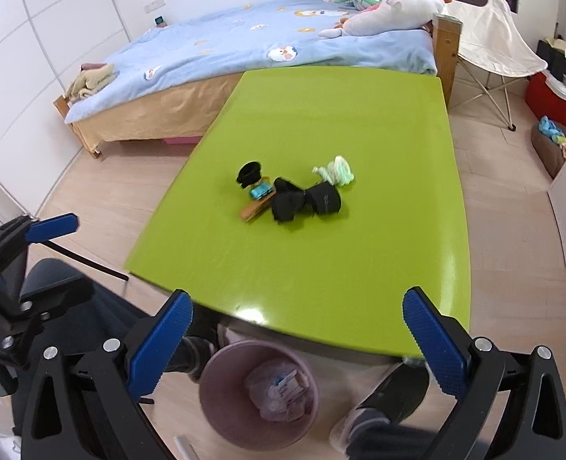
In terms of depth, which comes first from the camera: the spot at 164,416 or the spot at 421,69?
spot at 421,69
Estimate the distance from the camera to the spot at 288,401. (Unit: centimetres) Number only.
46.9
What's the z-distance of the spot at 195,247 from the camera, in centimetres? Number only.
31.7
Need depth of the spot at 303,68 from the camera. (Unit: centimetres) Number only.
53.6
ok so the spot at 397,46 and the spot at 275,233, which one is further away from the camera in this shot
spot at 397,46
